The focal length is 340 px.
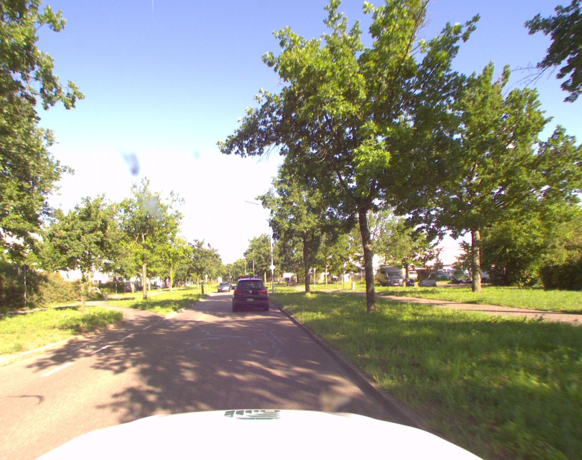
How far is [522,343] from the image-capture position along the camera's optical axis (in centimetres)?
618

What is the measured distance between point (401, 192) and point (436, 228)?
12.7 meters

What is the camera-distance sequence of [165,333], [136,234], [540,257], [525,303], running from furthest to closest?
[540,257] > [136,234] > [525,303] > [165,333]

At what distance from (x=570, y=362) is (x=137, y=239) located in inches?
989

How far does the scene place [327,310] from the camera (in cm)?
1307

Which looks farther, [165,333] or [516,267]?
[516,267]

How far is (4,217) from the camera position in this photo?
20.9 m

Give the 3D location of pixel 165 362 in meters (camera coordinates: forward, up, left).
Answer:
(5.99, -2.47, 2.40)

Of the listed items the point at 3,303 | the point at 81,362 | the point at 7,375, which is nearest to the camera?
the point at 7,375

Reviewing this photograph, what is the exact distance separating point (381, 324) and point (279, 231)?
1698cm

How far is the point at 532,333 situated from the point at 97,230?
16461mm

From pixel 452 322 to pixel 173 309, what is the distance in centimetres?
1302

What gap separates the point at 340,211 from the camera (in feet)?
45.1

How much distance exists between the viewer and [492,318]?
366 inches

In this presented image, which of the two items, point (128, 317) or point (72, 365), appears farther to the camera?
point (128, 317)

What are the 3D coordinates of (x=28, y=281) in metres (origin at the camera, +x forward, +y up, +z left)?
(22.95, -3.62, 19.63)

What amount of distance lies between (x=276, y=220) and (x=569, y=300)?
1460 centimetres

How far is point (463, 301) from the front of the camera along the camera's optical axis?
15.6 metres

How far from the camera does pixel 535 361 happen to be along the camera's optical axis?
5.24 metres

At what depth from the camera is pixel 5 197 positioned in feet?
29.7

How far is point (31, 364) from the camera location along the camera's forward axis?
645 centimetres

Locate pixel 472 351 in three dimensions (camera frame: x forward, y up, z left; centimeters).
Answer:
(580, -197, -292)
